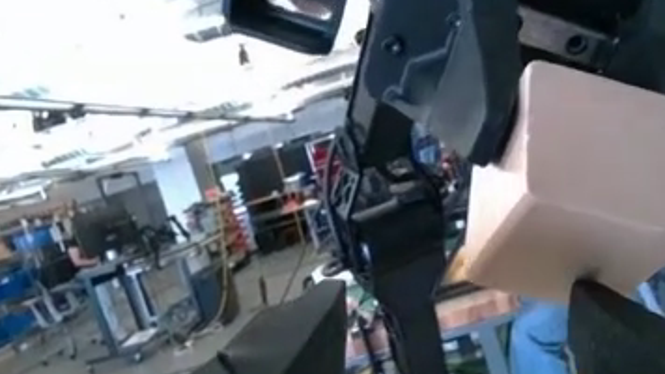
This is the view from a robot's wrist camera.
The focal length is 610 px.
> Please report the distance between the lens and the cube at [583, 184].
0.09 m
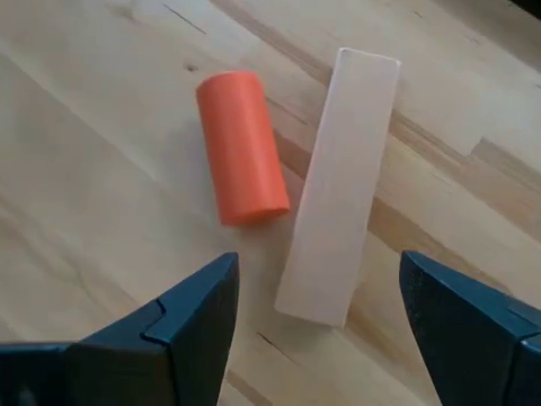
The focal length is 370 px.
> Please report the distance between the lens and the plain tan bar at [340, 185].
0.16 m
